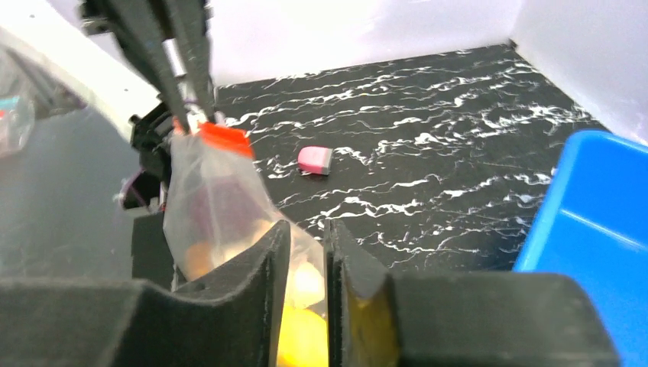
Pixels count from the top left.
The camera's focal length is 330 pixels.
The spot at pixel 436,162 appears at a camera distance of 554 mm.
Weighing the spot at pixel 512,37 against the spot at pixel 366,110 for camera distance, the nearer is the spot at pixel 366,110.
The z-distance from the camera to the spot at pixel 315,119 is 623 mm.
